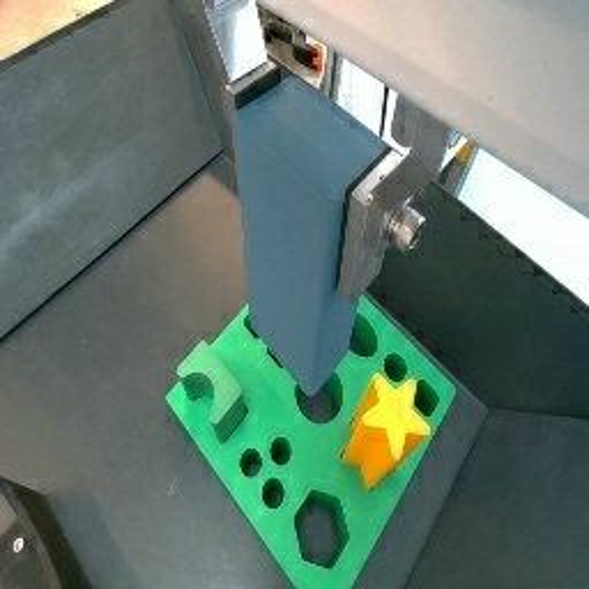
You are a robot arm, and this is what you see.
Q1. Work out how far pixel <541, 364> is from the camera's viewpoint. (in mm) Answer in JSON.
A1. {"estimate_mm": 381}

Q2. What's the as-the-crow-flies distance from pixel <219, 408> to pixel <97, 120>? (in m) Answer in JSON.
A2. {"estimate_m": 0.379}

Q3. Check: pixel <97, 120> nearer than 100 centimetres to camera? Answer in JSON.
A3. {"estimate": true}

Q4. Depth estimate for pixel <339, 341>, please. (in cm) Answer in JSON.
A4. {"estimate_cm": 18.2}

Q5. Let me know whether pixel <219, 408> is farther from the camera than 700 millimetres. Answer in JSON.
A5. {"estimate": false}

